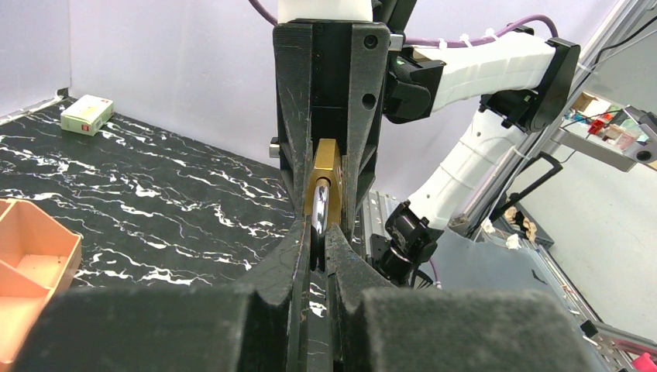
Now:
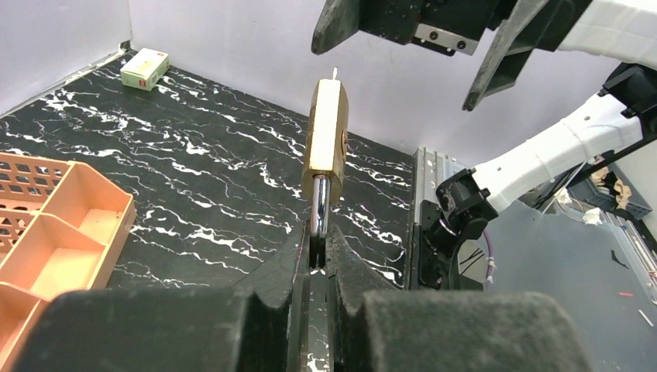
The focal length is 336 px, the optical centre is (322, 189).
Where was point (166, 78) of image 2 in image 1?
[111, 124]
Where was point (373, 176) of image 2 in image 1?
hidden
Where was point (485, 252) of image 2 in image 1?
[432, 278]
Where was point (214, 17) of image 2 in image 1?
[163, 68]
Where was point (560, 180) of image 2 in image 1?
[483, 213]
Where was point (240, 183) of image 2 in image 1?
[195, 223]
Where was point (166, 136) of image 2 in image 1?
[113, 179]
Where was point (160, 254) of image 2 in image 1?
hidden
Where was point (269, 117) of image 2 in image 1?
[219, 162]
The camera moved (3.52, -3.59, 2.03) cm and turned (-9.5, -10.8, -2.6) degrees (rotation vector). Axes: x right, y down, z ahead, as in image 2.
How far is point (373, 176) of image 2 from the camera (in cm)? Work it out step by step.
In image 1: hidden, so can't triangulate
Depth by eye ≈ 69.3 cm
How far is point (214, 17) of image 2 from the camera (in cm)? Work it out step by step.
In image 1: (163, 68)
Lens distortion: small
With the camera's turn undone = (163, 68) rotated by (9.5, 10.8, 2.6) degrees = (233, 5)
Shift in x = 233 − 214 = 19 px
Pixels from centre = 233 − 322 = -89 px
Depth = (focal length × move right − pixels from centre × move ahead) ÷ shift = (336 × 3.52 − (-89) × 2.03) ÷ 19 = (1182.72 − (-180.67)) ÷ 19 = 1363.39 ÷ 19 = 71.8 cm
